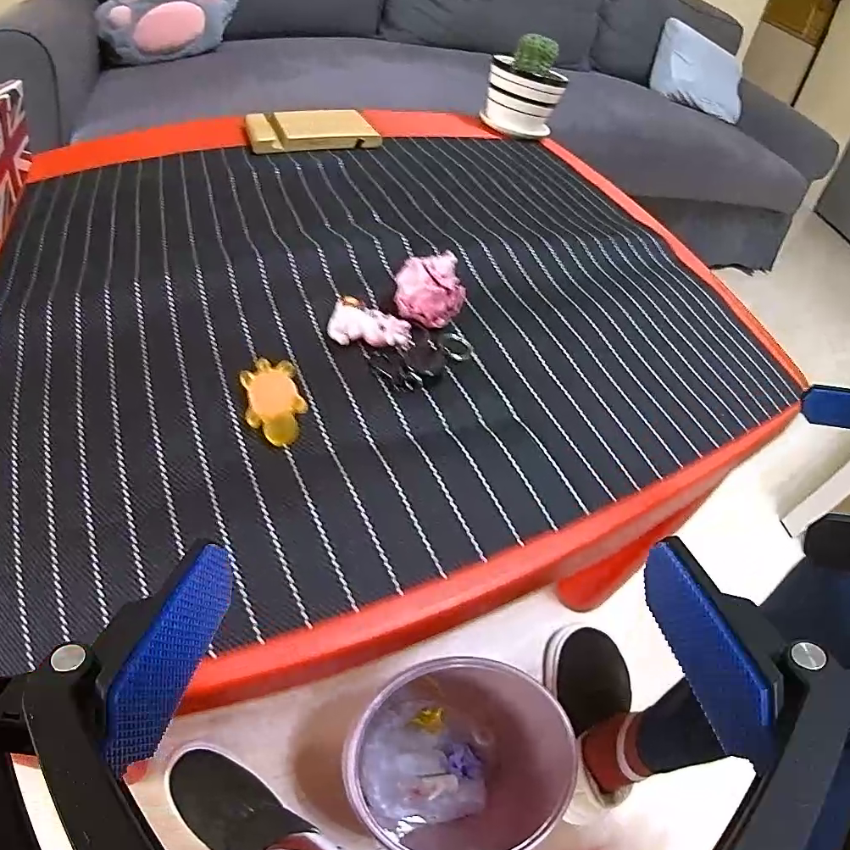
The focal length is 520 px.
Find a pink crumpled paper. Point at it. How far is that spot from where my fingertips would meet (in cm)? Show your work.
Where the fingertips would meet: pixel (436, 540), depth ≈ 13.1 cm
Pink crumpled paper: pixel (427, 288), depth ≈ 28.8 cm
Forward = object depth - fingertip depth = 28.8 - 13.1 = 15.7 cm
Right of the fingertips ≈ -0.5 cm
Down from the fingertips ≈ -10.0 cm
Straight-line distance = √(forward² + right² + down²) = √(15.7² + (-0.5)² + (-10.0)²) = 18.6 cm
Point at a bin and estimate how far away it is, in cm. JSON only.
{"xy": [462, 758], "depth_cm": 51.0}
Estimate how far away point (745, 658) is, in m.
0.067
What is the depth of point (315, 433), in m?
0.247
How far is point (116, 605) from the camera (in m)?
0.170
